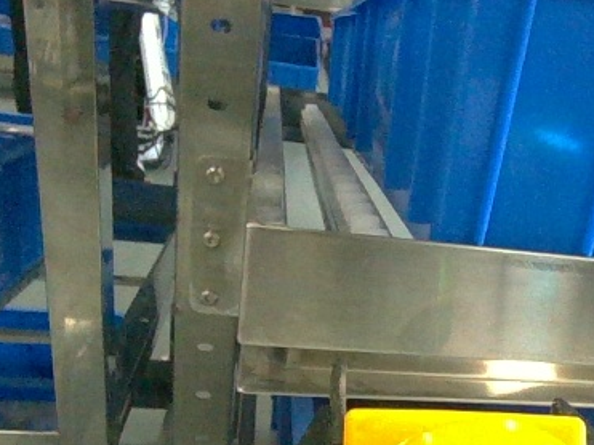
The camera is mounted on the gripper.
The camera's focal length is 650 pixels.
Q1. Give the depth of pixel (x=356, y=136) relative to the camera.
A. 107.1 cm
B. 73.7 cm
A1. B

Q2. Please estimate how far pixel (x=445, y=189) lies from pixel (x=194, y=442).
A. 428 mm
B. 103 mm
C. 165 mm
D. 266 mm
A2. D

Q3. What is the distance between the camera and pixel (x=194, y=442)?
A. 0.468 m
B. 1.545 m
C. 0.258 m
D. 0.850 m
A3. A

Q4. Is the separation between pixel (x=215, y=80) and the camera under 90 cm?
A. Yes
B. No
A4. A

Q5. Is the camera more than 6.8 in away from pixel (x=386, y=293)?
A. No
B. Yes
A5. B

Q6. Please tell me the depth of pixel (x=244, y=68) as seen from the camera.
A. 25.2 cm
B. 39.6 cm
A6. B

